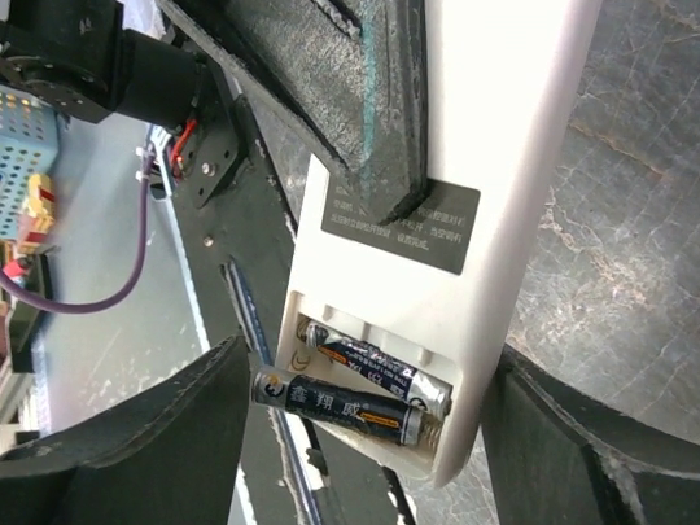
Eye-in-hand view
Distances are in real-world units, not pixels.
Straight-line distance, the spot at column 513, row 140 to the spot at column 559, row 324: 138 mm.
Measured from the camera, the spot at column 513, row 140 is 100 mm away.
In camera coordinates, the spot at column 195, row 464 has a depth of 101 mm.
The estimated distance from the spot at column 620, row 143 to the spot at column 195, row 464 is 189 mm.
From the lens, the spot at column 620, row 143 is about 210 mm away.
